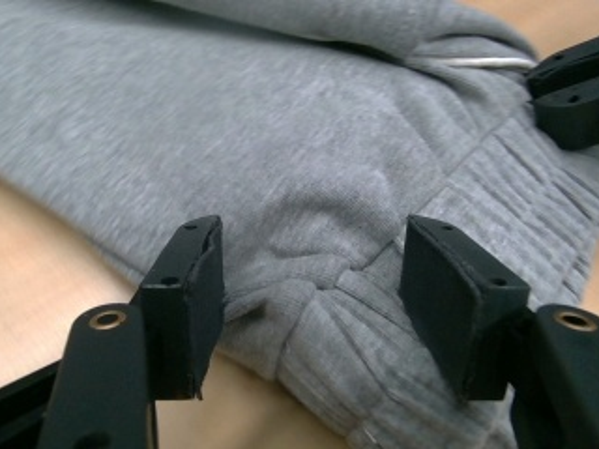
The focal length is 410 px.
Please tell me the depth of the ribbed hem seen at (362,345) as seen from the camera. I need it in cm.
8.2 cm.
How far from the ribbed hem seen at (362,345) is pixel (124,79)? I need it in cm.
11.1 cm.
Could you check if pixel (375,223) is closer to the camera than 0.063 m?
No.
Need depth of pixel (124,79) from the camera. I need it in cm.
12.9 cm.
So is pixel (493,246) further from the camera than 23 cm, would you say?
No.
